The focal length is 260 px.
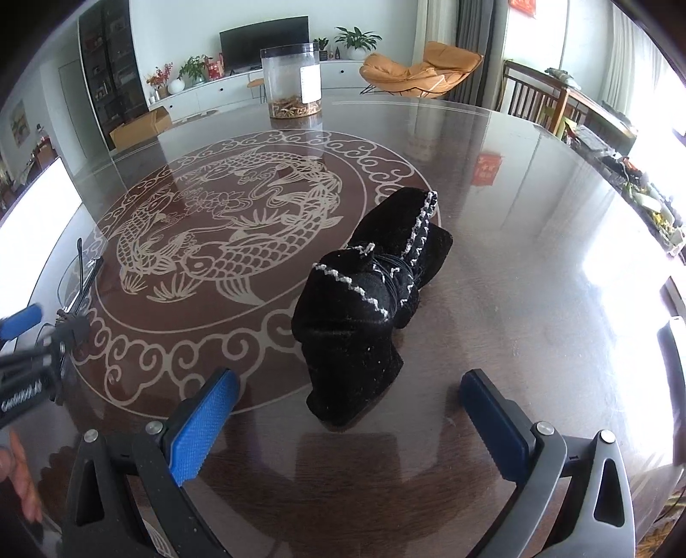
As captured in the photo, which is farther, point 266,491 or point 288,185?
point 288,185

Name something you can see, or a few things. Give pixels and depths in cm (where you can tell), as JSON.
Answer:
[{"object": "clear plastic jar", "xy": [291, 81]}, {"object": "glasses", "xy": [81, 274]}, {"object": "black velvet pouch", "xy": [365, 300], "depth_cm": 8.0}]

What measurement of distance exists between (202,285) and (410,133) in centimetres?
29.5

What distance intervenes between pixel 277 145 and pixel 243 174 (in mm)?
67

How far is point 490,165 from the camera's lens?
24.5cm

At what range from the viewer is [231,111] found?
399 mm

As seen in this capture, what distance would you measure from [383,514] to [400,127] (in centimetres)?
38.4

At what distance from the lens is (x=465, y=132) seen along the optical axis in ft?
0.998

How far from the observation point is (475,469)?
9.0 centimetres

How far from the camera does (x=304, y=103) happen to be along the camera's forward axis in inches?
12.48

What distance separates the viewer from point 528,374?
4.49 inches

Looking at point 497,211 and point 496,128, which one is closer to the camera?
point 497,211

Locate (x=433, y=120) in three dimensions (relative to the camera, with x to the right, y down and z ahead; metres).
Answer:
(0.134, -0.265, 0.327)

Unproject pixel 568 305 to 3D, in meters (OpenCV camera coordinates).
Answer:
(0.157, 0.009, 0.138)

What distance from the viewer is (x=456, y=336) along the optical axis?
12.9 cm

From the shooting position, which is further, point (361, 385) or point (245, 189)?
point (245, 189)

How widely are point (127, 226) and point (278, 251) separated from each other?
18.7 cm

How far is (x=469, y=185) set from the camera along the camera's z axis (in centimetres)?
21.5
